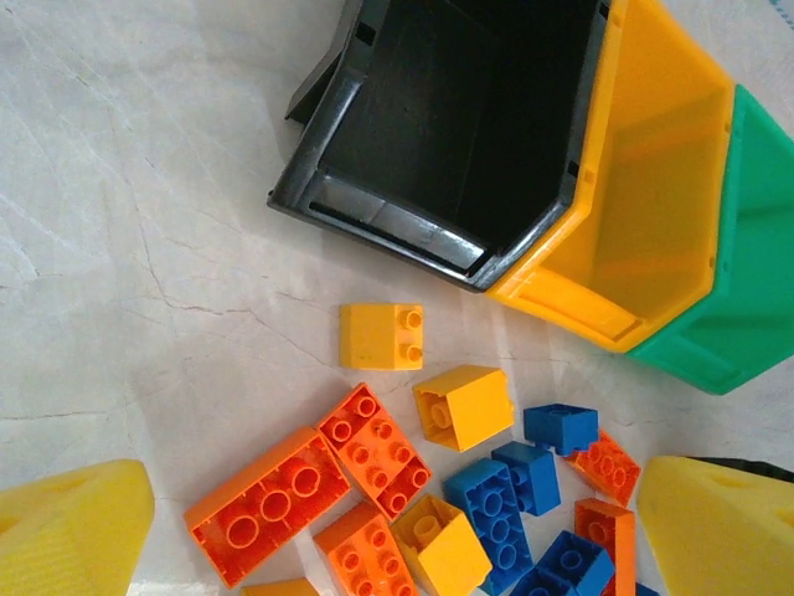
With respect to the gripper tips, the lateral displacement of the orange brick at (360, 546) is 0.6 in left.
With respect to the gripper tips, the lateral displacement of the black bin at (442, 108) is 1.2 in right.
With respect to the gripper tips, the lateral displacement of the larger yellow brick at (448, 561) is 1.1 in right.
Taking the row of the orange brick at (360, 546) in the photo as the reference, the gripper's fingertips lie above it.
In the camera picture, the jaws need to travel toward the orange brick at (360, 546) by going down.
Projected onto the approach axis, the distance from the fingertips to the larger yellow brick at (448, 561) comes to 3.5 in.
